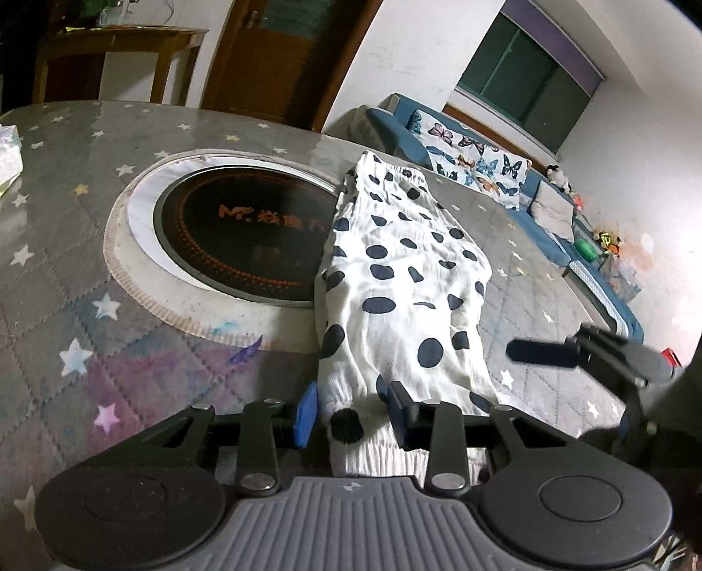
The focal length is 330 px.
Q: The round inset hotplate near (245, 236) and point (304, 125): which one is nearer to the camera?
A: The round inset hotplate near (245, 236).
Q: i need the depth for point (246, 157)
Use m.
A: 0.389 meters.
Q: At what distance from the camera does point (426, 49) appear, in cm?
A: 167.9 centimeters.
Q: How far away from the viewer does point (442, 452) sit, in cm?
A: 7.2 centimeters.
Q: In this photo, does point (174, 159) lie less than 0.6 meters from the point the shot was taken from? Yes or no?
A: Yes.
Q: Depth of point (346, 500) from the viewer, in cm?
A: 5.9 centimeters.
